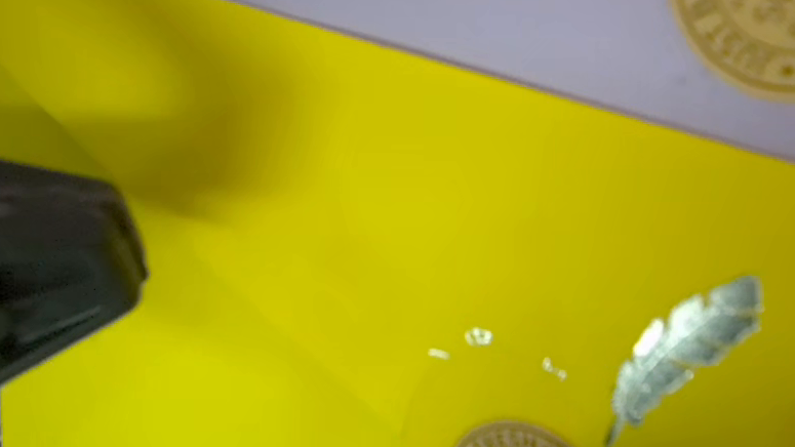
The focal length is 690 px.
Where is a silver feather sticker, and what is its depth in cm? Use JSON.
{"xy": [684, 342], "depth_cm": 7.8}
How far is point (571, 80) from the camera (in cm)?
7.8
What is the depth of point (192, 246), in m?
0.10
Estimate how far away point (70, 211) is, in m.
0.07
